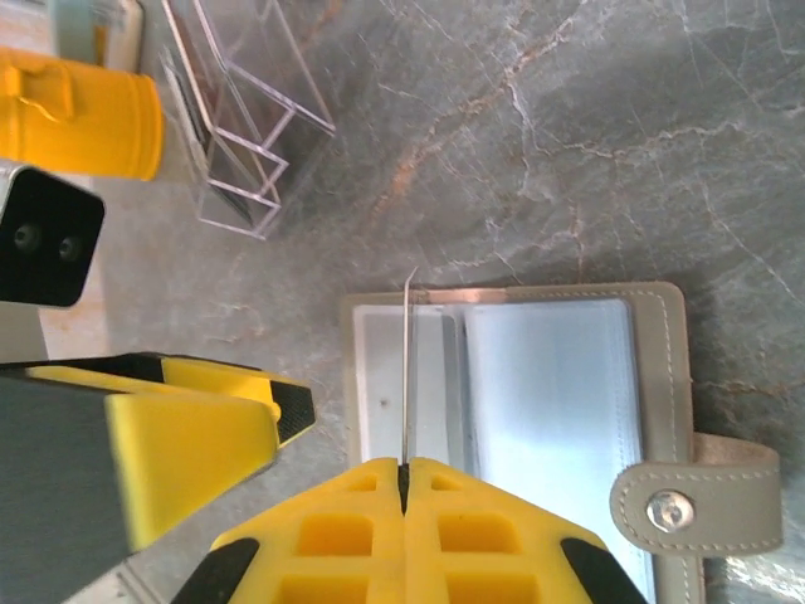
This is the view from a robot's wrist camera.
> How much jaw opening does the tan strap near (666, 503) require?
0.037 metres.
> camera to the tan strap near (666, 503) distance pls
0.114 metres.
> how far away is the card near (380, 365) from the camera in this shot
0.219 metres.
